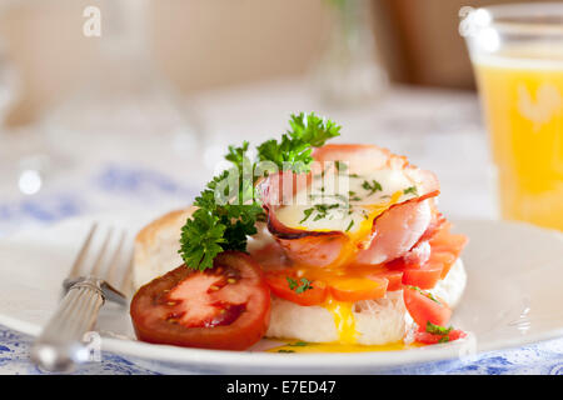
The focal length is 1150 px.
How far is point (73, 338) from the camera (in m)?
0.44
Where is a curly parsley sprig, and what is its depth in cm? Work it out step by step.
Pixel: (240, 194)
Endpoints: (183, 259), (318, 116)
Apparent span = √((318 - 183)² + (259 - 116)²) = 197 px
True span ≈ 9.2 cm
Depth = focal length · true span / apparent span = 1150 · 9.2 / 197 = 53.7 cm
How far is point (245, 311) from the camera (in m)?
0.50
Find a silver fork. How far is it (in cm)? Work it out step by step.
Pixel: (81, 305)
Endpoints: (46, 369), (121, 233)
Apparent span = √((121 - 46)² + (369 - 233)²) = 155 px
True span ≈ 6.3 cm
Depth = focal length · true span / apparent span = 1150 · 6.3 / 155 = 46.7 cm
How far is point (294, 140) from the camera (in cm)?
54.8
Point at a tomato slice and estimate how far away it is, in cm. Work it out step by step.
Pixel: (205, 305)
Endpoints: (131, 318), (269, 295)
Apparent span = √((269 - 131)² + (318 - 295)²) = 140 px
True span ≈ 6.1 cm
Depth = focal length · true span / apparent span = 1150 · 6.1 / 140 = 50.1 cm
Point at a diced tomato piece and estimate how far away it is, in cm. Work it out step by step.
Pixel: (292, 294)
Endpoints: (265, 279), (325, 298)
Apparent span = √((325 - 265)² + (298 - 279)²) = 63 px
True span ≈ 2.9 cm
Depth = focal length · true span / apparent span = 1150 · 2.9 / 63 = 52.9 cm
